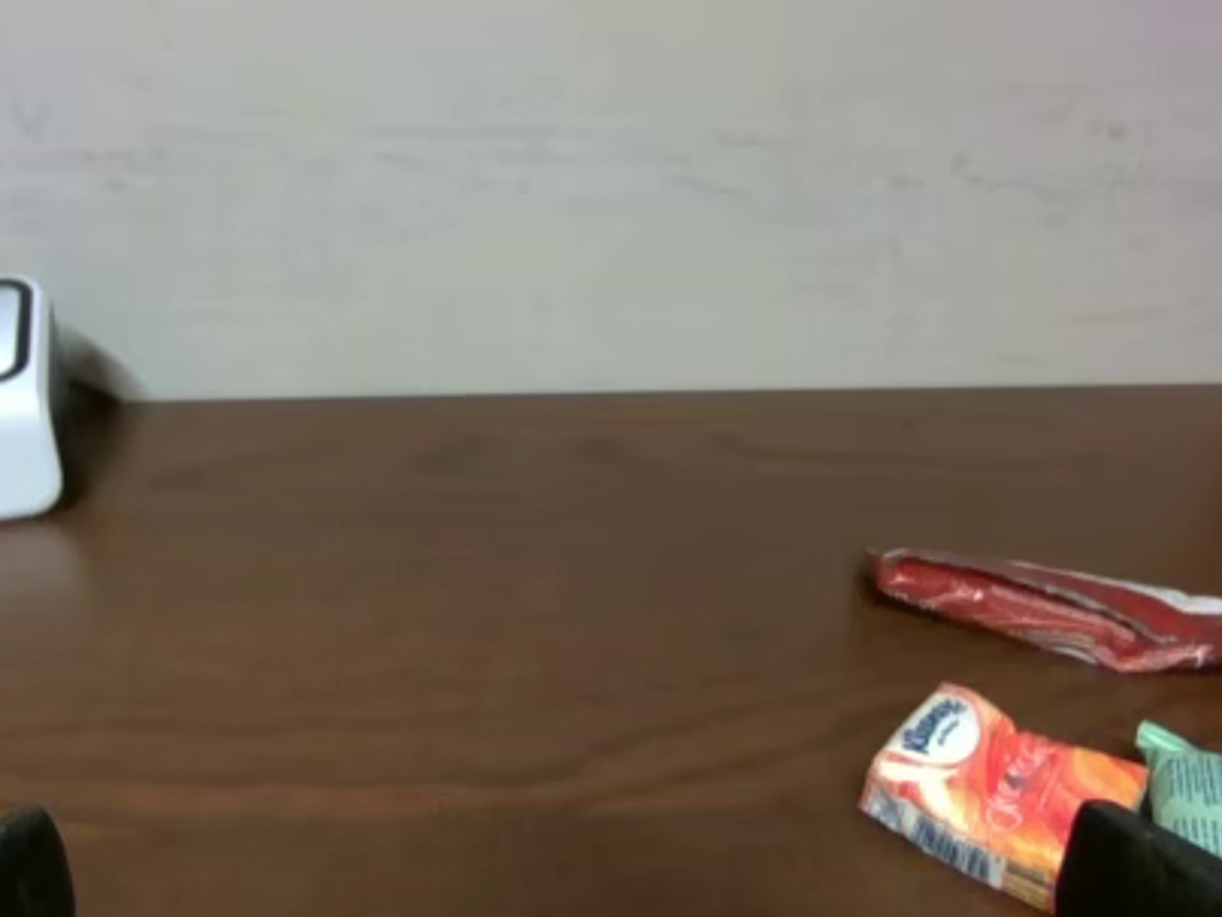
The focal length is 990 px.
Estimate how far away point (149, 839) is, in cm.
31.2
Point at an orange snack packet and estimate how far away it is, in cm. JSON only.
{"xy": [975, 785], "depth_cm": 30.6}
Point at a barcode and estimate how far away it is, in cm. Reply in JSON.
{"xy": [942, 845], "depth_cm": 30.7}
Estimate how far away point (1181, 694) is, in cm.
38.4
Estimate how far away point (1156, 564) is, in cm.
46.9
